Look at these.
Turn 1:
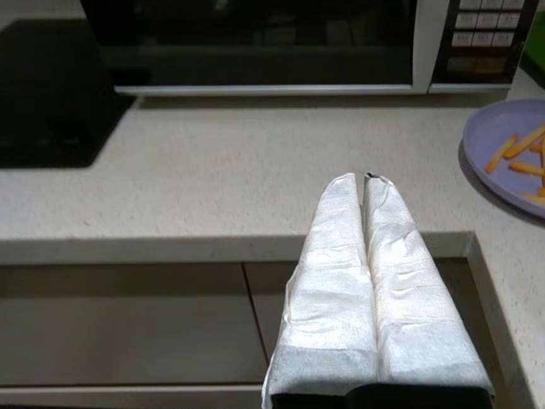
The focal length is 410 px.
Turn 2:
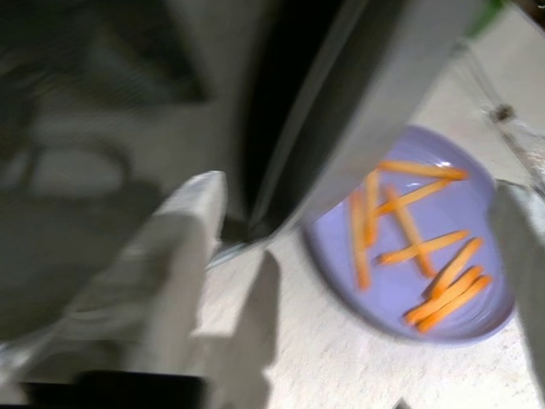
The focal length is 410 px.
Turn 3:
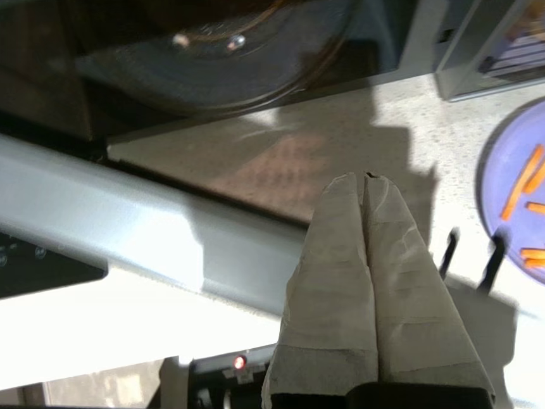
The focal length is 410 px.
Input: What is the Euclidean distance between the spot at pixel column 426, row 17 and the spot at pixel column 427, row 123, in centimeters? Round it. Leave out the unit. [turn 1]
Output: 11
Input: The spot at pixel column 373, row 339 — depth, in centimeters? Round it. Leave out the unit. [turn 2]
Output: 27
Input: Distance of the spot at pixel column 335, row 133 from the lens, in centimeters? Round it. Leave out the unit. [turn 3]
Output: 42
